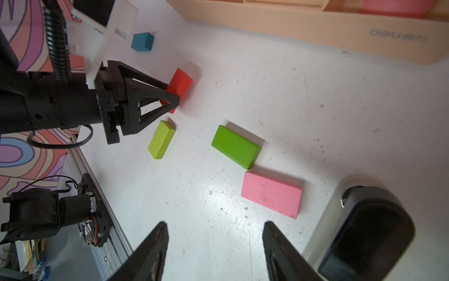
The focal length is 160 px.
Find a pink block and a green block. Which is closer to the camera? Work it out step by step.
Pink block: at (267, 191), depth ≈ 17.1 cm
Green block: at (231, 144), depth ≈ 20.0 cm
Depths: 17.1 < 20.0
Closer to the camera: pink block
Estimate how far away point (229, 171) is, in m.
0.213
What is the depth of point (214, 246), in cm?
21.5
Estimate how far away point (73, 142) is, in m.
0.547
